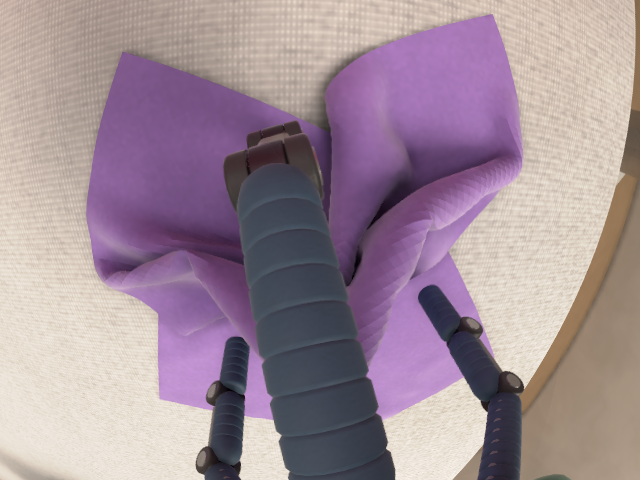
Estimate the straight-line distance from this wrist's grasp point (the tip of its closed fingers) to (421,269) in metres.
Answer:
0.067

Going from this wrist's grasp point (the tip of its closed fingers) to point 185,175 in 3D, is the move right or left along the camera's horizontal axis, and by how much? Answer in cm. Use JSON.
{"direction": "left", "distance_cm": 7.2}

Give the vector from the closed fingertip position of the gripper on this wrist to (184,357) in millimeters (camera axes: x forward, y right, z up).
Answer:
(43, -103, -71)

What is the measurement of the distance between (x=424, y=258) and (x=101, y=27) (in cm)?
22.9

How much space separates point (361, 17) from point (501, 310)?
240mm

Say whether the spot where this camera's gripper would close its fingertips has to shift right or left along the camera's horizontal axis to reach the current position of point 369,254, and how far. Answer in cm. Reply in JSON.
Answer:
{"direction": "right", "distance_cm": 2.0}

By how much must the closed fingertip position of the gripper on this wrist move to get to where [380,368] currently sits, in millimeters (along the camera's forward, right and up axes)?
(70, 50, -87)

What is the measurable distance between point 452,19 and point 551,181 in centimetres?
13.3

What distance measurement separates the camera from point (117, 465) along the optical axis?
31.9 centimetres

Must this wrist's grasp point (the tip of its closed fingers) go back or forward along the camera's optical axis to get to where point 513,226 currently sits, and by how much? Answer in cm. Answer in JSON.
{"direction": "forward", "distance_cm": 2.4}

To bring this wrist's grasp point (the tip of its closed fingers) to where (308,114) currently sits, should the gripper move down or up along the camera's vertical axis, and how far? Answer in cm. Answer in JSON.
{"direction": "up", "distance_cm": 8.3}

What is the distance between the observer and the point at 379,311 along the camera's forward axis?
11.5 centimetres

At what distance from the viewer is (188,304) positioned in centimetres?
19.0

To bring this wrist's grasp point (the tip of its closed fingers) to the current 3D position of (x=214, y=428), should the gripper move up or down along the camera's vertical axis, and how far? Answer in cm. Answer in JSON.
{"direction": "down", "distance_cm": 7.2}

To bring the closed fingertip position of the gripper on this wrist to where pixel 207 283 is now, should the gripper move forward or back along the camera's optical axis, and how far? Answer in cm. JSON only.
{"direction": "back", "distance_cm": 4.3}

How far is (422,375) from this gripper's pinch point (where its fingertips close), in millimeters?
161

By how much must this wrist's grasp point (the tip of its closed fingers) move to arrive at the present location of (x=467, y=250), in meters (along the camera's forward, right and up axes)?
(0.028, 0.102, 0.012)

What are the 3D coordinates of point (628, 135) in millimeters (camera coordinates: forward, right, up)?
(430, 664, 225)

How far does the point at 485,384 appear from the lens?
0.119 m

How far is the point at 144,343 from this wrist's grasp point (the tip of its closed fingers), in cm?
15.2
